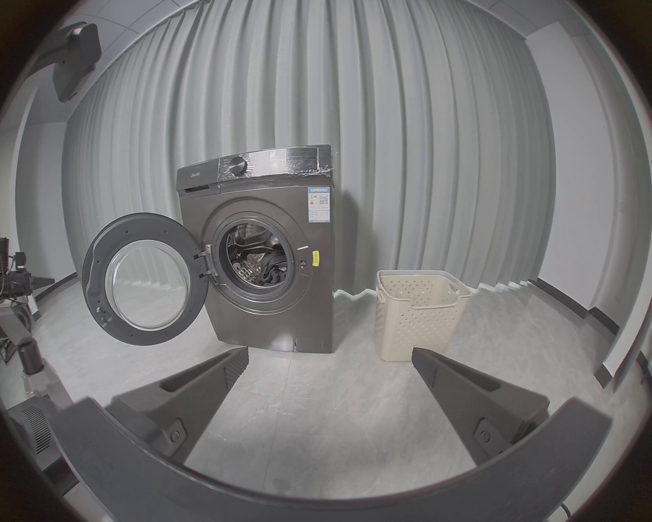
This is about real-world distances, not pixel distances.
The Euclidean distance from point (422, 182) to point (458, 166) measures 307 mm.
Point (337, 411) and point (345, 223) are 965 mm apart.
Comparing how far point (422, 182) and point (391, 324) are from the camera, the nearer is point (391, 324).
